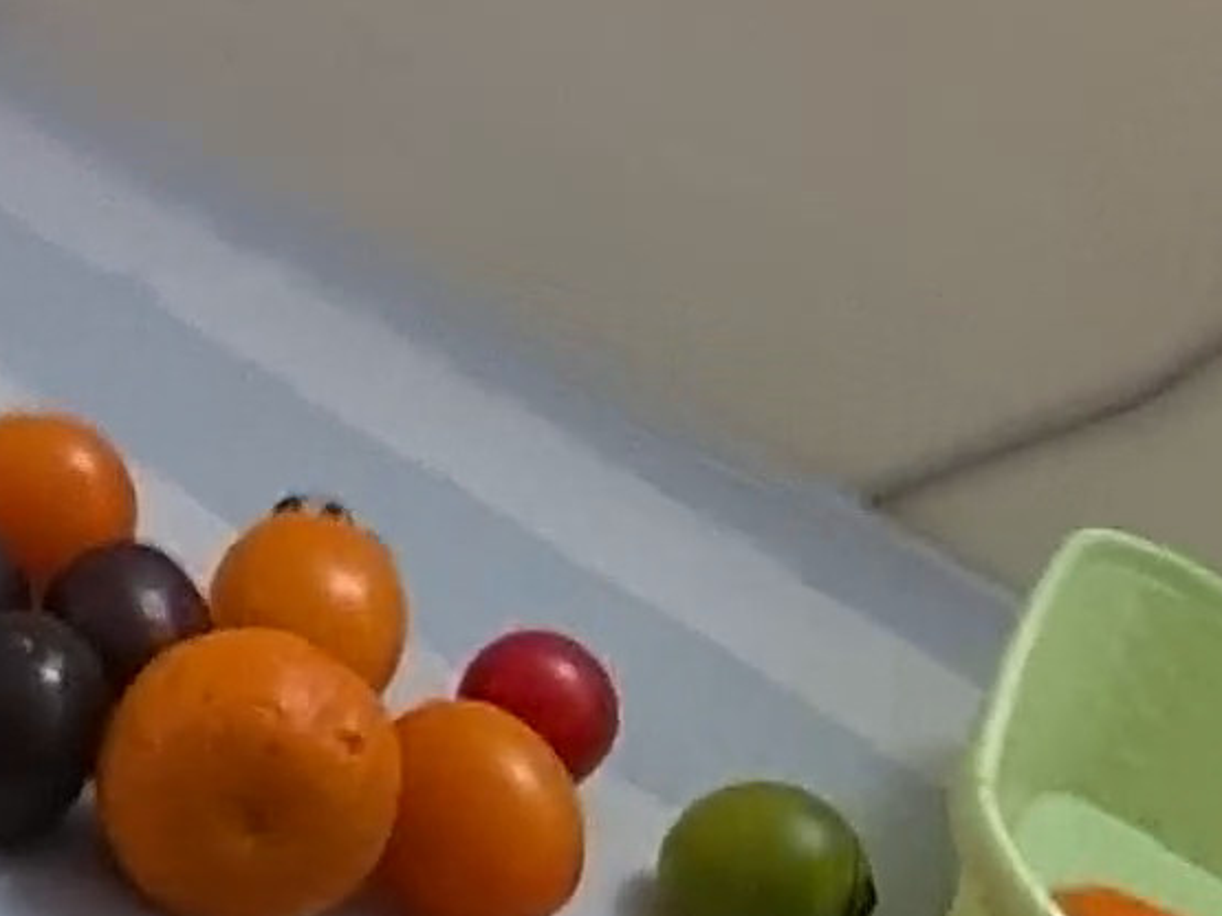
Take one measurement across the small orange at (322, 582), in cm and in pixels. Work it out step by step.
Physical size: about 2.8 cm
Edges: (231, 545), (406, 617)
Size in pixels = sqrt((406 - 231)^2 + (617 - 545)^2) = 189 px
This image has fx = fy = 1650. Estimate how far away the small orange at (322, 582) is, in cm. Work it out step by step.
Distance from the camera = focal length * physical size / size in pixels = 1650 * 2.8 / 189 = 24.4 cm
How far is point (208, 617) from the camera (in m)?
0.23
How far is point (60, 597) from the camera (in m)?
0.23
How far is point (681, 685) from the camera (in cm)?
31.0
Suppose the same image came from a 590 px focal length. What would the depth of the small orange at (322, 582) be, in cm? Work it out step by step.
Distance from the camera = focal length * physical size / size in pixels = 590 * 2.8 / 189 = 8.7 cm
